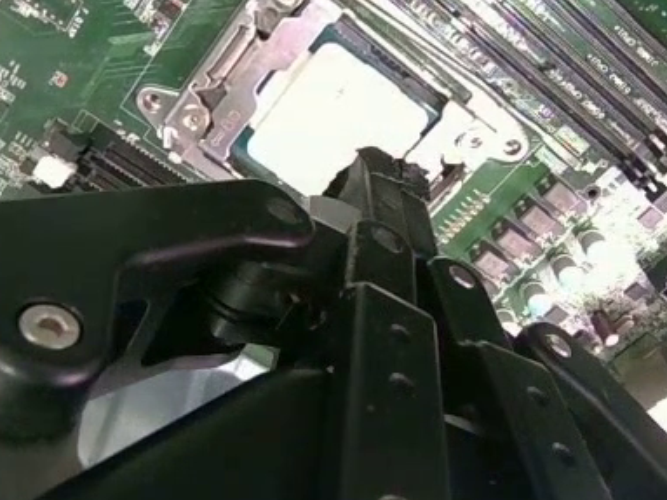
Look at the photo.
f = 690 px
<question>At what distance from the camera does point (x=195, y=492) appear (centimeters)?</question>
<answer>6.5 cm.</answer>
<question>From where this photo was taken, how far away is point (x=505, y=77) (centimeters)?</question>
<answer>19.8 cm.</answer>
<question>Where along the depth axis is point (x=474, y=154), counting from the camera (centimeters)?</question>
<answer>20.6 cm.</answer>
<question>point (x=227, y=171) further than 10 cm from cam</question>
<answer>Yes.</answer>
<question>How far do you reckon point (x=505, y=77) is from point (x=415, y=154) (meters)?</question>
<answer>0.034 m.</answer>
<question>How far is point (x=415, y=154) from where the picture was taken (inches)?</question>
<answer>8.1 in.</answer>
